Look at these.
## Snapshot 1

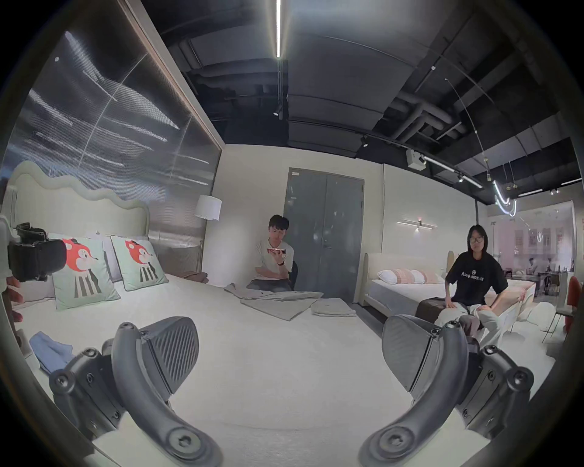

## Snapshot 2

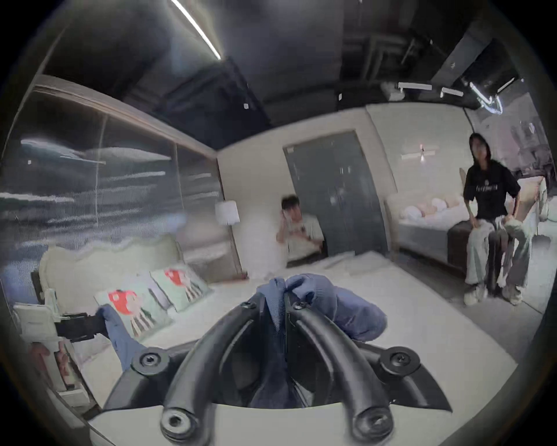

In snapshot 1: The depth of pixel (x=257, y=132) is 309 cm.
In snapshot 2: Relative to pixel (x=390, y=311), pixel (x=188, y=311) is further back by 45 cm.
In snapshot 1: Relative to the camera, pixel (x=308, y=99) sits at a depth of 179 cm.
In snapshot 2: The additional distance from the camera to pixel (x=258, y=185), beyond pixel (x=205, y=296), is 184 cm.
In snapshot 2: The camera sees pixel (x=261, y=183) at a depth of 303 cm.
